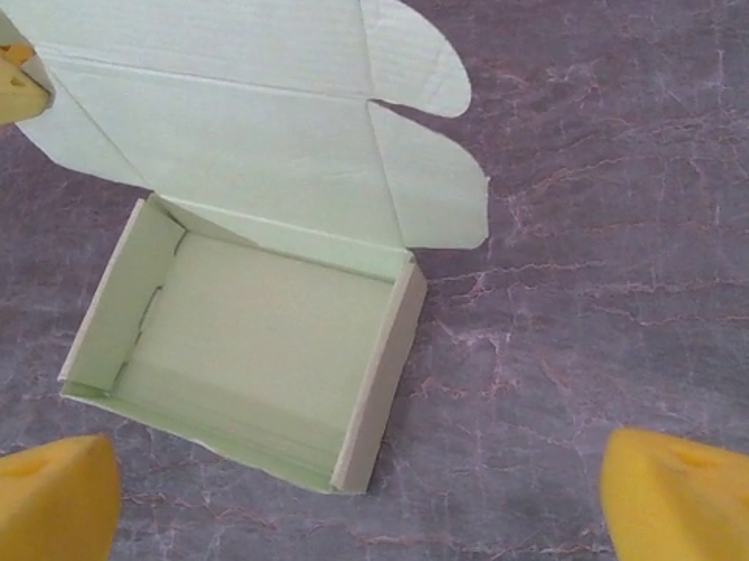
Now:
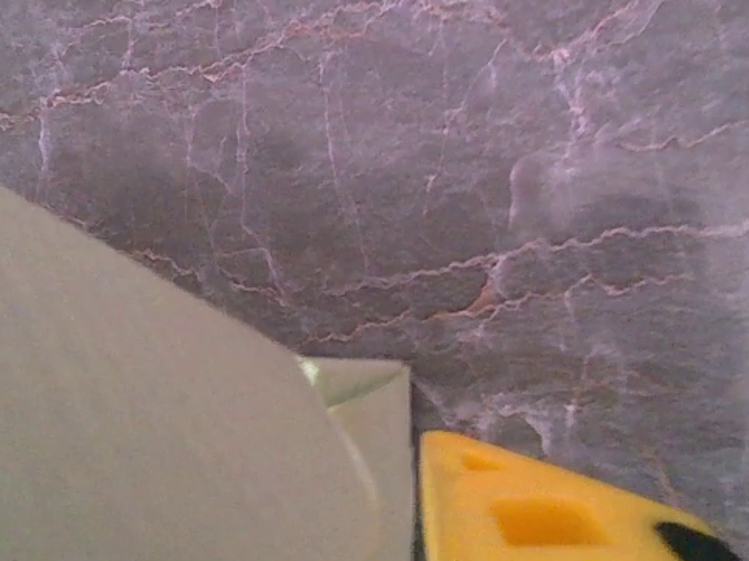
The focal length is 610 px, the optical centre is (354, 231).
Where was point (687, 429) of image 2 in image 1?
[554, 342]
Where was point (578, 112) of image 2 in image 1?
[517, 220]
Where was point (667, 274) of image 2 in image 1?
[548, 282]
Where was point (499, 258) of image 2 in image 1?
[482, 274]
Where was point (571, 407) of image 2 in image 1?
[508, 334]
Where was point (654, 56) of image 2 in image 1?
[546, 203]
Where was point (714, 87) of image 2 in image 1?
[567, 216]
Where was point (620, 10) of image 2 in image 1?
[535, 185]
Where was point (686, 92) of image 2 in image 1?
[557, 217]
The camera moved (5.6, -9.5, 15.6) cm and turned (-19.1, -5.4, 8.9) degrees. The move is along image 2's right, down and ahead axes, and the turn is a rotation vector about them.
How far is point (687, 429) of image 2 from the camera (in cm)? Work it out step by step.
Match in image 1: (554, 342)
Lens distortion: small
With the camera's turn undone = (554, 342) rotated by (19.1, 5.4, -8.9) degrees = (620, 99)
Parallax in y = 99 - 429 = -330 px
Pixels from centre = 99 - 231 = -132 px
Depth = (focal length * move down - pixels from centre * move ahead) / parallax = (610 * (-9.5) - (-132) * 15.6) / (-330) = (-5795 - (-2059.2)) / (-330) = -3735.8 / (-330) = 11.3 cm
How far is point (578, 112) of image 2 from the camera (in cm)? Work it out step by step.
Match in image 1: (517, 220)
Lens distortion: small
With the camera's turn undone = (517, 220) rotated by (19.1, 5.4, -8.9) degrees = (574, -29)
Parallax in y = -29 - 112 = -141 px
Pixels from centre = -29 - 231 = -260 px
Depth = (focal length * move down - pixels from centre * move ahead) / parallax = (610 * (-9.5) - (-260) * 15.6) / (-141) = (-5795 - (-4056)) / (-141) = -1739 / (-141) = 12.3 cm
